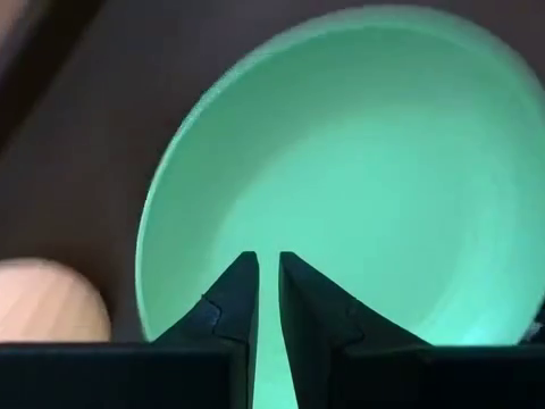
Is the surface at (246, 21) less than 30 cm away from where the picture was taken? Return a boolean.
True

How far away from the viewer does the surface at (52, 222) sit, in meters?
~0.188 m

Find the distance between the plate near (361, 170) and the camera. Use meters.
~0.229 m

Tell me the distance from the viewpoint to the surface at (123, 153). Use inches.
~7.6 in

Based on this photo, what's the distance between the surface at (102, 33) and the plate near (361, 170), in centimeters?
~16.2 cm

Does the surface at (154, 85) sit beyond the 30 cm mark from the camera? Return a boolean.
False

